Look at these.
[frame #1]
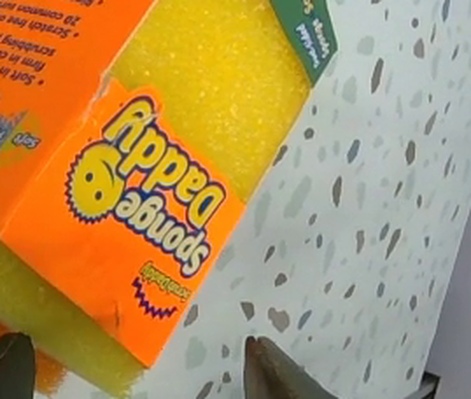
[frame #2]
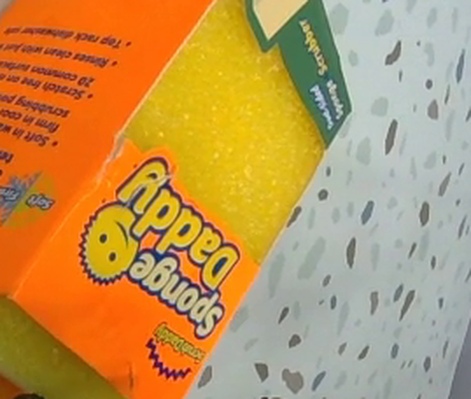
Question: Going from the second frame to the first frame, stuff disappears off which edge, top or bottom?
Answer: Top

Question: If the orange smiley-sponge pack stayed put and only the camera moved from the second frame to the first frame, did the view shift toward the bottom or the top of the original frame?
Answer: The bottom

